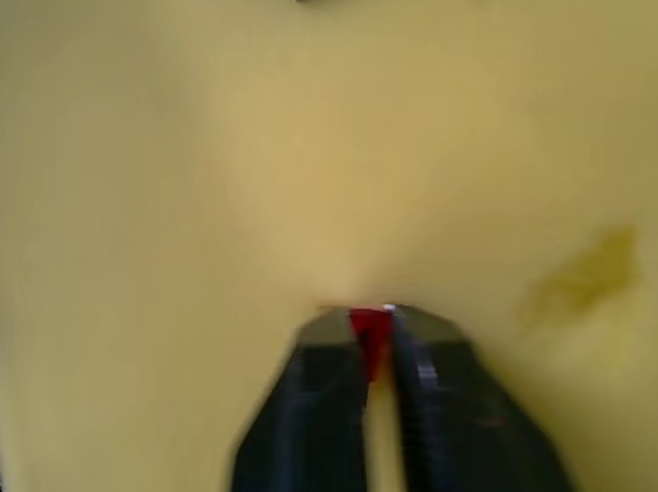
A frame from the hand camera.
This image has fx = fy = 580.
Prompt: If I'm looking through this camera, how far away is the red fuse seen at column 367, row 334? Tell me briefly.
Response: The depth is 3.8 inches.

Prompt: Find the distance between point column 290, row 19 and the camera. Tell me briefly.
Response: Maybe 4.8 inches.

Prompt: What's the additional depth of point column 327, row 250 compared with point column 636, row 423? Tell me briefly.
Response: Just about 1.3 inches.

